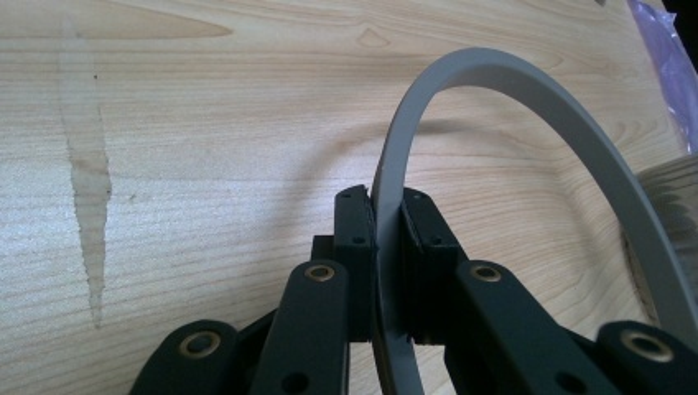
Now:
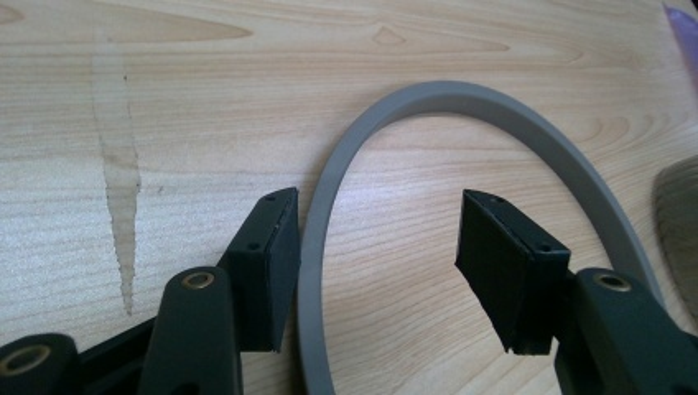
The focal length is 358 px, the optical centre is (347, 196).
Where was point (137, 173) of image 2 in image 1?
[108, 179]
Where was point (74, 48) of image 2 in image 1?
[39, 43]
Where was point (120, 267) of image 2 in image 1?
[89, 279]
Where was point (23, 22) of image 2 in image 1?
out of view
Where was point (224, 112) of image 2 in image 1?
[202, 115]
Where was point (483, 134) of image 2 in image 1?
[463, 140]
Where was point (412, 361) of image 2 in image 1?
hidden
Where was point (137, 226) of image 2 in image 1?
[107, 235]
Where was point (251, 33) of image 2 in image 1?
[230, 32]
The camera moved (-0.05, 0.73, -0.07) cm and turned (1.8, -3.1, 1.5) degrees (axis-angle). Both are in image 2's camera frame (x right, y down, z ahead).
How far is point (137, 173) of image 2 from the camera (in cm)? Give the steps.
Match in image 1: (108, 179)
Lens distortion: small
With the camera's turn undone = (108, 179) rotated by (-1.8, 3.1, -1.5) degrees = (135, 196)
Shift in y = 196 − 173 = 23 px
Pixels from centre = 196 − 196 = 0 px
Depth = (focal length × move down − pixels from centre × move ahead) / shift = (358 × 0.73 − 0 × (-0.07)) / 23 = (261.34 − 0) / 23 = 261.34 / 23 = 11.4 cm
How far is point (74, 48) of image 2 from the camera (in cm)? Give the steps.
Match in image 1: (39, 43)
Lens distortion: small
With the camera's turn undone = (39, 43) rotated by (-1.8, 3.1, -1.5) degrees = (71, 70)
Shift in y = 70 − 48 = 22 px
Pixels from centre = 70 − 196 = -126 px
Depth = (focal length × move down − pixels from centre × move ahead) / shift = (358 × 0.73 − (-126) × (-0.07)) / 22 = (261.34 − 8.82) / 22 = 252.52 / 22 = 11.5 cm
